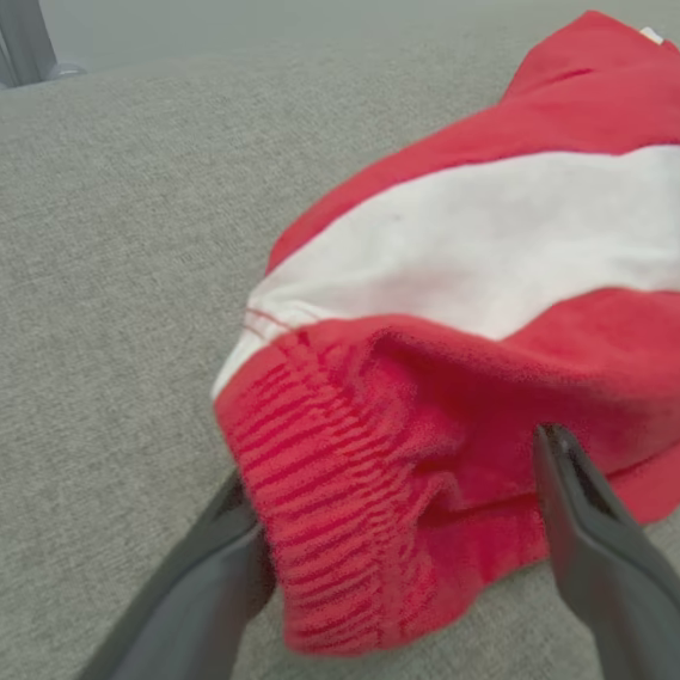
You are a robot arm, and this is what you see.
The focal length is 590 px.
The true length of the ribbed waistband, not its pixel size, is 53 mm.
The physical width of the ribbed waistband comes out to 22 mm.
The ribbed waistband sits 87 mm from the camera.
